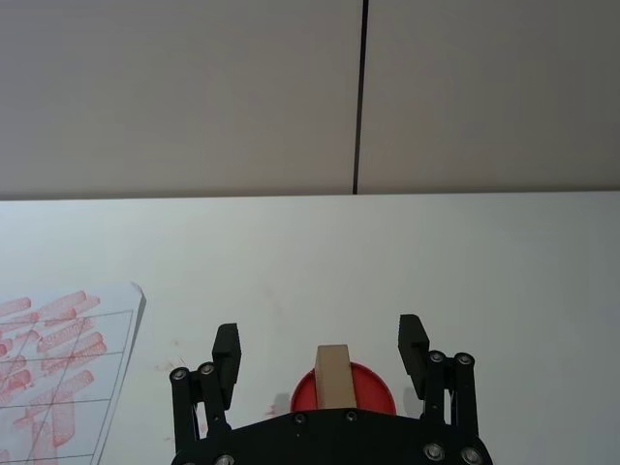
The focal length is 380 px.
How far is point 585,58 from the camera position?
27.9cm

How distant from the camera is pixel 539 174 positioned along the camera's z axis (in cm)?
35.3

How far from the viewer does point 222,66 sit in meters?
0.30

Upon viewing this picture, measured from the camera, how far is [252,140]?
0.34m

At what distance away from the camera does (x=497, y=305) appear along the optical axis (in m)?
0.29

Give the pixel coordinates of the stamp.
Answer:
(331, 376)

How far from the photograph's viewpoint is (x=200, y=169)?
0.37 m

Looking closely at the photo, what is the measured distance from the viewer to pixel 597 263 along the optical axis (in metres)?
0.31

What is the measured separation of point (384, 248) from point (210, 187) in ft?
0.60

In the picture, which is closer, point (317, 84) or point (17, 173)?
point (317, 84)

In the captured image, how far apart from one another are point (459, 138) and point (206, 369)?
0.934ft

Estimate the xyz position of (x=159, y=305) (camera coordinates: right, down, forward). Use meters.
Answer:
(-0.118, 0.057, 0.296)

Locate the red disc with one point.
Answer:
[375, 387]

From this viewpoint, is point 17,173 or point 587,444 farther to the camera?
point 17,173

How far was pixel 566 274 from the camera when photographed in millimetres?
305

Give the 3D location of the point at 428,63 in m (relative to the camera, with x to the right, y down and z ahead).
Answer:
(0.089, -0.129, 0.288)

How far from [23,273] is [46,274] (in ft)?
0.07

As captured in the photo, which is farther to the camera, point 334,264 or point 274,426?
point 334,264

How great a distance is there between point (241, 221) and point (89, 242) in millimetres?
137
